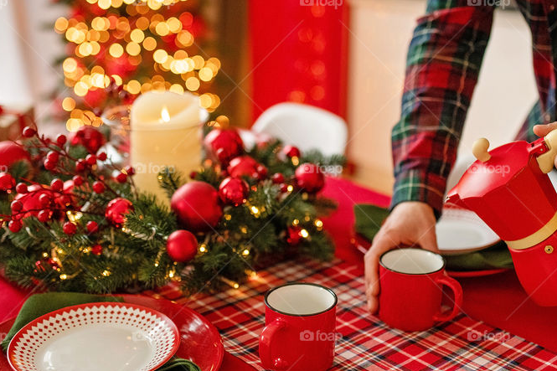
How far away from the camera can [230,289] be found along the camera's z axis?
1.04 m

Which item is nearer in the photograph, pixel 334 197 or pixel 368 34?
pixel 334 197

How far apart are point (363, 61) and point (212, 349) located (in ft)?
9.43

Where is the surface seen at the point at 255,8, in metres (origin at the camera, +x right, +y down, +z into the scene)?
(-0.13, -0.97, 3.74)

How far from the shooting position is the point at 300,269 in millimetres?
1115

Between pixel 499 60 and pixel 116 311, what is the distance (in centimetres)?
254

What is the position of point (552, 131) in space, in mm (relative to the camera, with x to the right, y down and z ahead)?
(341, -68, 831)

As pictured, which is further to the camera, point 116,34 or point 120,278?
point 116,34

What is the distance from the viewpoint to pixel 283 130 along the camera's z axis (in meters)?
2.08

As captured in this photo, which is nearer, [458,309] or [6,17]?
[458,309]

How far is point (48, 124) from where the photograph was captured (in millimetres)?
3290

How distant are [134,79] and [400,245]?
2.28m

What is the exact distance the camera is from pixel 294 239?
110cm

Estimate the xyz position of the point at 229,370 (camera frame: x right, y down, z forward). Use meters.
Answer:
(-0.06, 0.22, 0.82)

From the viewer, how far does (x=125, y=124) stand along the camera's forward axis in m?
1.18

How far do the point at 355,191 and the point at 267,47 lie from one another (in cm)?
243

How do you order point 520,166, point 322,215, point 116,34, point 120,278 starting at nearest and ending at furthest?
point 520,166, point 120,278, point 322,215, point 116,34

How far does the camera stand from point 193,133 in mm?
1158

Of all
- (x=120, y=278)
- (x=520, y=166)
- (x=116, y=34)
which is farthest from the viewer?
(x=116, y=34)

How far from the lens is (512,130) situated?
9.99 feet

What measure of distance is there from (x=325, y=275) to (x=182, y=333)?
30 cm

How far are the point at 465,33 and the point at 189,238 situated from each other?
0.66m

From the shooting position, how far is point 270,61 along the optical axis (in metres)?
3.77
